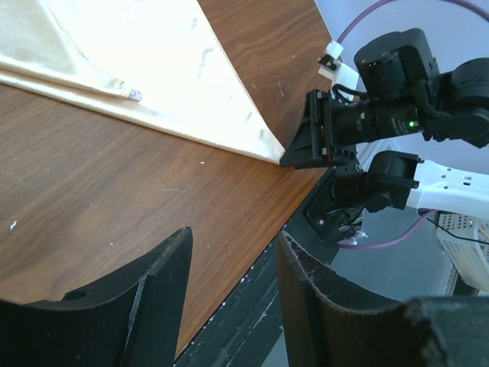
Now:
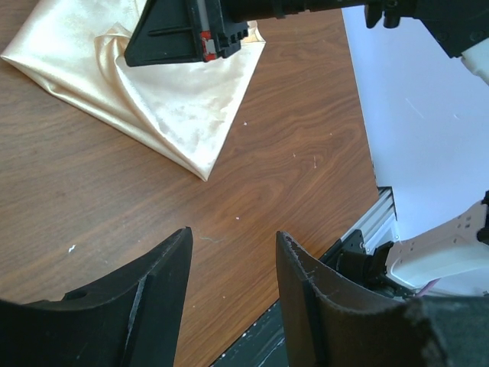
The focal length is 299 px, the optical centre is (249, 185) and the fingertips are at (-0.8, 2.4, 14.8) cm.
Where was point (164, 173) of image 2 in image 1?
[101, 130]
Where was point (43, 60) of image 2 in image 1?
out of view
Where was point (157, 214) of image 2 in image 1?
[104, 174]
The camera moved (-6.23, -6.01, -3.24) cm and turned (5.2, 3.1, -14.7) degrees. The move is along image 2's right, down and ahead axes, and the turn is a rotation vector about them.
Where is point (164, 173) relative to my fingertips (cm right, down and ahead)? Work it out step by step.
Match in image 1: (101, 130)
Lens distortion: small
With the camera's turn undone = (101, 130) rotated by (-5.2, -3.1, 14.7) degrees = (99, 118)
Parallax in x = 99 - 164 = -65 px
Pixels from centre = 99 - 249 = -150 px
Depth = (focal length · move right - pixels from centre · move ahead) / parallax = (299 · (-6.23) - (-150) · (-3.24)) / (-65) = (-1862.77 - 486) / (-65) = -2348.77 / (-65) = 36.1 cm
Right of the camera = (x - centre x) · depth / focal length = (164 - 249) · 36.1 / 299 = -10.3 cm
Down from the camera = (y - centre y) · depth / focal length = (173 - 185) · 36.1 / 299 = -1.4 cm
From the fingertips = (right, down, depth) - fingertips = (-10.3, -1.4, 36.1) - (-0.8, 2.4, 14.8) = (-9.5, -3.8, 21.3) cm
Between the fingers? no
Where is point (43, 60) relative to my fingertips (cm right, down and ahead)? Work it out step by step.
Match in image 1: out of view, so can't triangulate
Estimated depth ≈ 26.9 cm
Right of the camera ≈ -18.9 cm
Down from the camera ≈ -11.4 cm
From the fingertips = (right, down, depth) - fingertips = (-18.9, -11.4, 26.9) - (-0.8, 2.4, 14.8) = (-18.1, -13.8, 12.1) cm
Between the fingers? no
